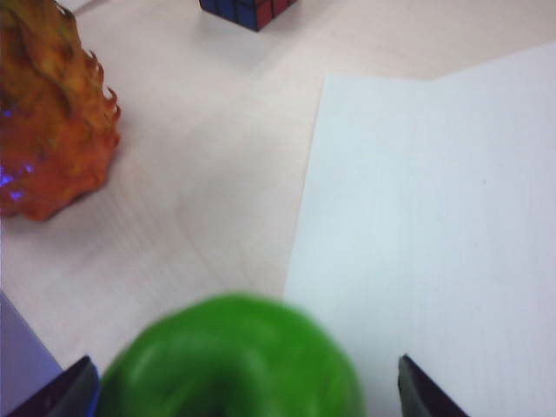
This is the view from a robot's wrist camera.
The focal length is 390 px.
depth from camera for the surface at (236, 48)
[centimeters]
28.4 cm
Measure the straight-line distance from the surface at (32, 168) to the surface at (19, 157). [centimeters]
0.8 cm
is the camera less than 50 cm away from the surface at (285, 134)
Yep
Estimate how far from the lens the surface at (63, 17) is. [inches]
6.7 in
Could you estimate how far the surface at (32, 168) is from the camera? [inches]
6.7 in
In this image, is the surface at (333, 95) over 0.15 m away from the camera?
Yep
